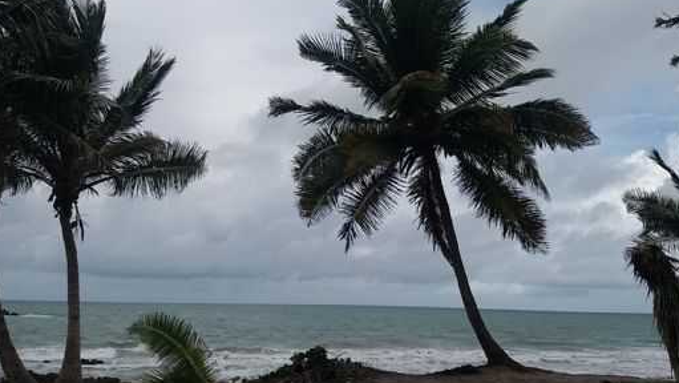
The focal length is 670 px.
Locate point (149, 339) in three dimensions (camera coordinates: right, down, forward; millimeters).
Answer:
(-3532, 2756, 12599)

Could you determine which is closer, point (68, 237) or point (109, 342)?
point (68, 237)

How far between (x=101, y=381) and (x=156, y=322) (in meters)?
7.41

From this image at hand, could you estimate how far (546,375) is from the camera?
11.9 meters

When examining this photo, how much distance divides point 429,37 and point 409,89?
1509mm

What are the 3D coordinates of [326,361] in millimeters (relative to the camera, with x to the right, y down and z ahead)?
(-223, 2890, 11451)

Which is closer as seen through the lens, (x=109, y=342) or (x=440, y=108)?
(x=440, y=108)

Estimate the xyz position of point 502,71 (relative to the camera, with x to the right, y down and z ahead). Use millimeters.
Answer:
(3458, -2544, 14014)

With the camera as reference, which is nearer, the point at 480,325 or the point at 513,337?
the point at 480,325

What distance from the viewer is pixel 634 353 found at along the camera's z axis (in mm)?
40690

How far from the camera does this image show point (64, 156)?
13915mm

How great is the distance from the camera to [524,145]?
13888 mm

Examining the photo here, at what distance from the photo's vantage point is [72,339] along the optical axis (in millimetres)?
13869

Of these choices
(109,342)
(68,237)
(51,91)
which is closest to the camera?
(51,91)

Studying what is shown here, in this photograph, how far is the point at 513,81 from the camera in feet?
45.2

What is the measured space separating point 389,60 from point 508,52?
2480mm

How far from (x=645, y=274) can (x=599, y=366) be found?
27551mm

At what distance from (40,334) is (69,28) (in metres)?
45.5

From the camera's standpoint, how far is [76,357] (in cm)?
1383

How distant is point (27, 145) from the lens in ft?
43.3

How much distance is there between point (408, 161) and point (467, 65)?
240cm

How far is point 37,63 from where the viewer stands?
12.7m

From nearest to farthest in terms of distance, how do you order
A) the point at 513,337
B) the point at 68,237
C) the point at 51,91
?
the point at 51,91, the point at 68,237, the point at 513,337
